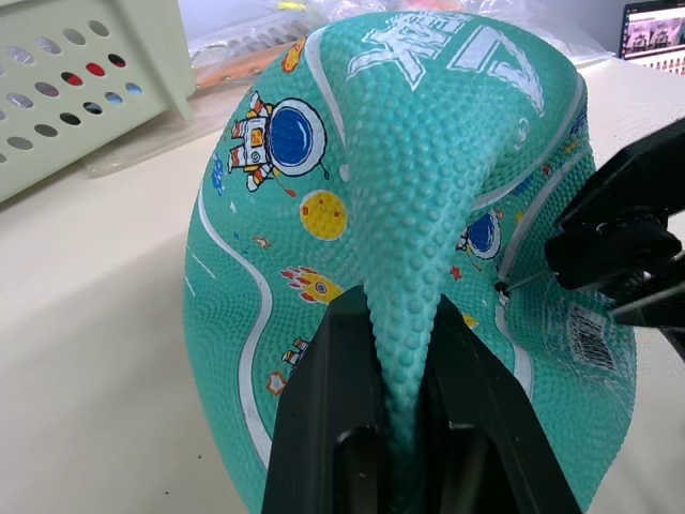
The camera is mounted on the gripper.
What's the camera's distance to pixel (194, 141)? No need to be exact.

~0.35 m

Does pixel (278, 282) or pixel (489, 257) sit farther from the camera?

pixel (489, 257)

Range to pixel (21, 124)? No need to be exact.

~0.25 m

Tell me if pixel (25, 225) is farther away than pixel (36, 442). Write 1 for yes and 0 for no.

1

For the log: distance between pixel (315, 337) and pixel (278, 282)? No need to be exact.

~0.06 m

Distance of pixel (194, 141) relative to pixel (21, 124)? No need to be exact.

~0.12 m

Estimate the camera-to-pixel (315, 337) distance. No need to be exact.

~0.07 m

